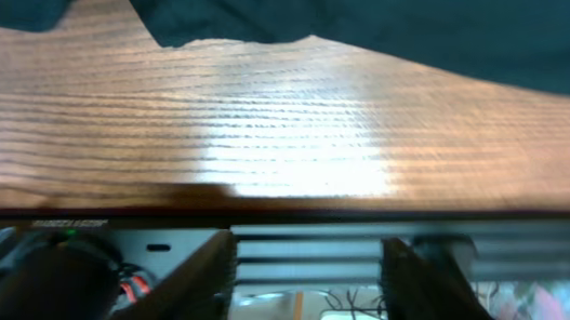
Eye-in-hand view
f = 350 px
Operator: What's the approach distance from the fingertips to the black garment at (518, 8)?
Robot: 14.9 centimetres.
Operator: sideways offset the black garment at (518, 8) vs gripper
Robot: 12.5 centimetres right.
